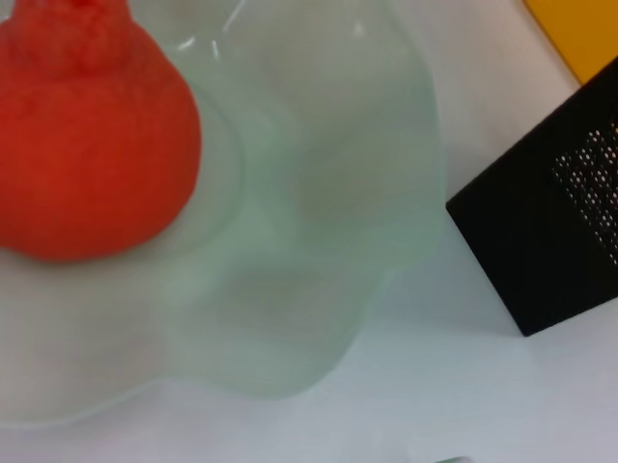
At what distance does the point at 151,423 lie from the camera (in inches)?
7.53

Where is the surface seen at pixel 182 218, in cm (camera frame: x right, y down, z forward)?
(-4.5, -0.6, 22.2)

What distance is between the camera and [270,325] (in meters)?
0.217

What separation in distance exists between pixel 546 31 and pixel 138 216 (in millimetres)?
301

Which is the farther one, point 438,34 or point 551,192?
point 438,34

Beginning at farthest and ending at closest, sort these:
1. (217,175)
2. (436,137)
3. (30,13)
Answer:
(436,137) > (217,175) > (30,13)

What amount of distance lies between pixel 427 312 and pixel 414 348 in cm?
1.8

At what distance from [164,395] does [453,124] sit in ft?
0.660

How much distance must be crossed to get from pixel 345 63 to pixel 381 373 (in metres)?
0.136

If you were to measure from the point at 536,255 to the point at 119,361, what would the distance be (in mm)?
163

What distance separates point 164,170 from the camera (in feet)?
0.590

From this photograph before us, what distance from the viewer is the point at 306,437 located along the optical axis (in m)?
0.206

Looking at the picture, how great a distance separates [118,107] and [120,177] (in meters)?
0.019

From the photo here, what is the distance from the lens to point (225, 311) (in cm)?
21.3

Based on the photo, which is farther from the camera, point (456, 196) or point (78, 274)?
point (456, 196)

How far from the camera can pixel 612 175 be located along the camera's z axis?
0.204 m

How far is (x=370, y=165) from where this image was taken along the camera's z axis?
0.254 m

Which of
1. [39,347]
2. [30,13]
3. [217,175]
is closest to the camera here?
[30,13]

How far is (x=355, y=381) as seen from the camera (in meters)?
0.222

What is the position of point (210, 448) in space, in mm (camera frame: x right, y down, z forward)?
(-30, 70, 194)

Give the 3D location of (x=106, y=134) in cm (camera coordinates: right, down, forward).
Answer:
(-5.4, -2.8, 16.3)

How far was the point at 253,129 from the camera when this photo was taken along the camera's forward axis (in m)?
0.251

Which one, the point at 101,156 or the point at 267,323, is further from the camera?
the point at 267,323
